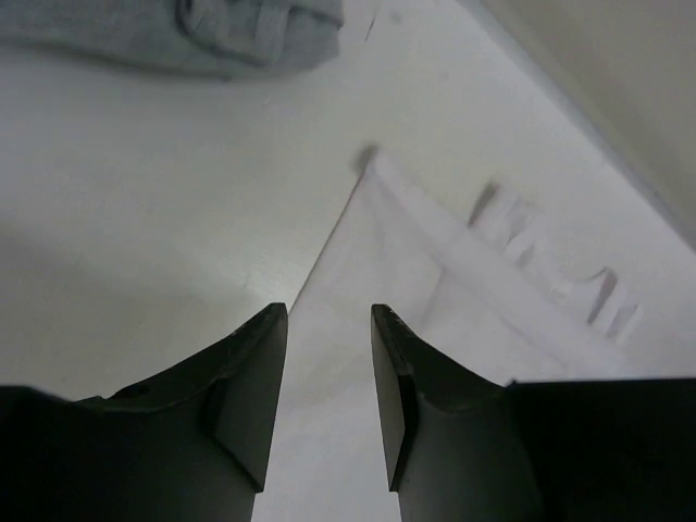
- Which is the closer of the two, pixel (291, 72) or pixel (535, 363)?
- Pixel (291, 72).
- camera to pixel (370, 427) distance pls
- Approximately 10.0 inches.
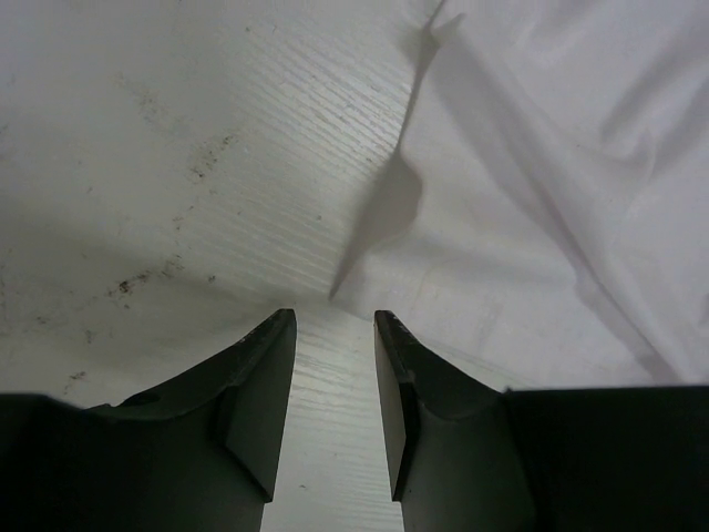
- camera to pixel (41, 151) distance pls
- Approximately 4.7 inches.
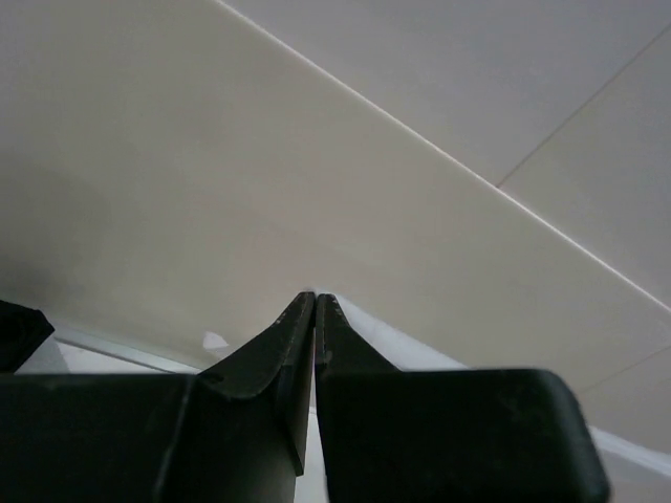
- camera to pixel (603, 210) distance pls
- Approximately 21.6 inches.
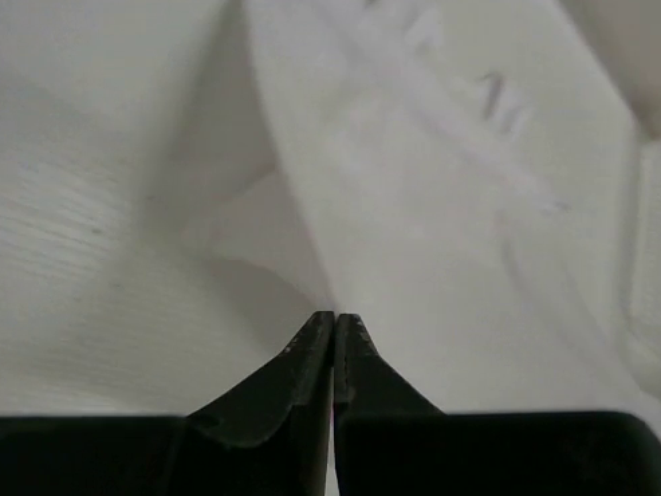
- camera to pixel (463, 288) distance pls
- Approximately 14.5 inches.
